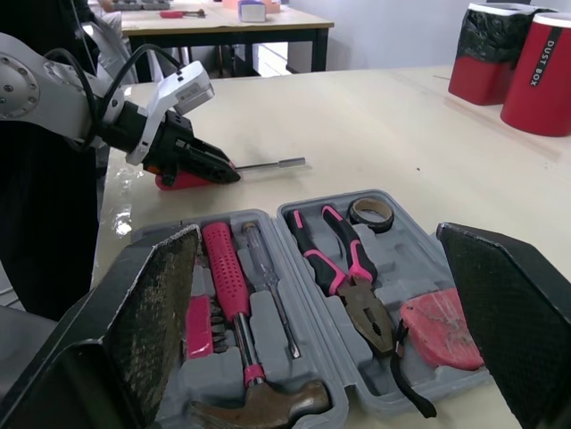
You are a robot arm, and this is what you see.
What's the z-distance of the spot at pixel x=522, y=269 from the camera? 6.7 cm
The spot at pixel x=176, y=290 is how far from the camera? 8.0 cm
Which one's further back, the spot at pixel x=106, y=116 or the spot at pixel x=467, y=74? The spot at pixel x=467, y=74
